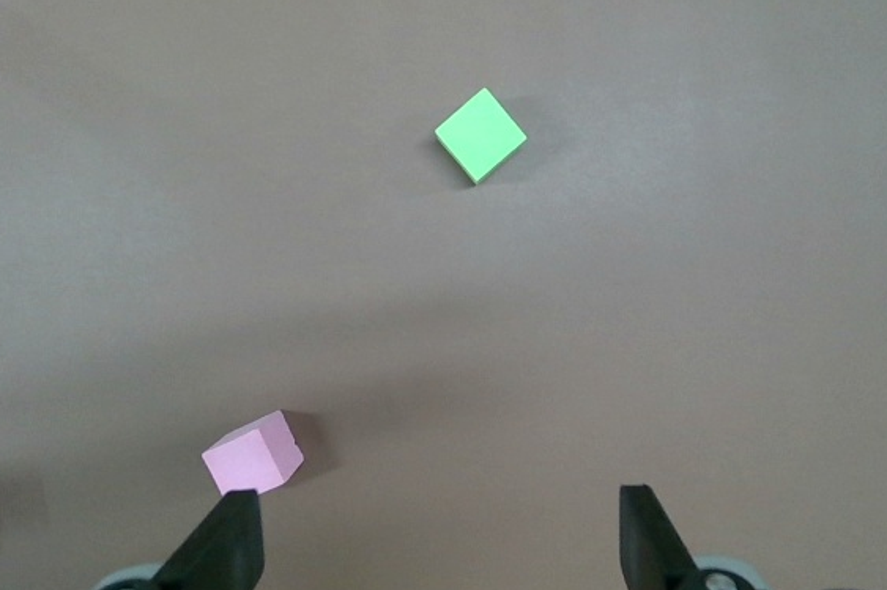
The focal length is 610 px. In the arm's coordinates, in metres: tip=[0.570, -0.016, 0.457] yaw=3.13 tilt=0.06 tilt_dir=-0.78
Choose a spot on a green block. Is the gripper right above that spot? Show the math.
Green block: pixel (481, 136)
Going straight down, the gripper lands at: (486, 297)
Gap right in the picture: about -0.003 m
Gap up in the picture: about 0.154 m
Picture right, in the arm's axes = (cos(yaw), sin(yaw)) = (cos(3.13), sin(3.13)) = (-1.000, 0.012)
Picture up, in the arm's axes = (-sin(yaw), cos(yaw)) = (-0.012, -1.000)
Move = gap right * picture right + gap up * picture up = -0.003 * (-1.000, 0.012) + 0.154 * (-0.012, -1.000) = (0.001, -0.154) m
New position = tip + move = (0.570, -0.016) + (0.001, -0.154) = (0.571, -0.170) m
Distance to move = sqrt(0.001^2 + (-0.154)^2) = 0.154 m
Lined up (within 0.02 m)? 0.154 >= 0.02, so no
